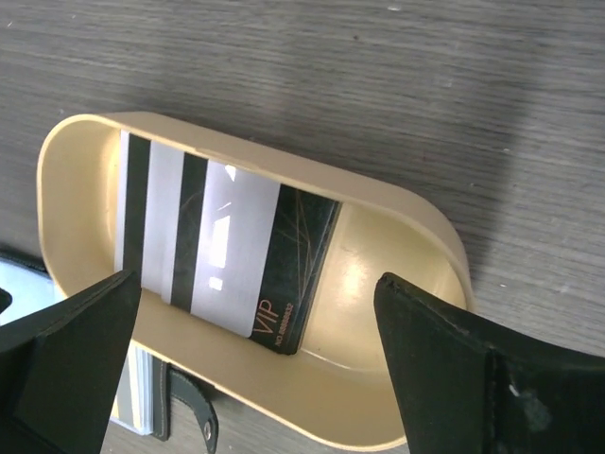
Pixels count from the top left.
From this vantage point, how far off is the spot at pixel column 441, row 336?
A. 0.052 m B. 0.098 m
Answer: B.
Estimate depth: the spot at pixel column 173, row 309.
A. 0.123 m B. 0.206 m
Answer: B.
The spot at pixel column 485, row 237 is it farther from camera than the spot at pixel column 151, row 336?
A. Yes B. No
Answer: B.
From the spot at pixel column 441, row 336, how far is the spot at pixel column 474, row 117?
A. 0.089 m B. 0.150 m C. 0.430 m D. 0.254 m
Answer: A.
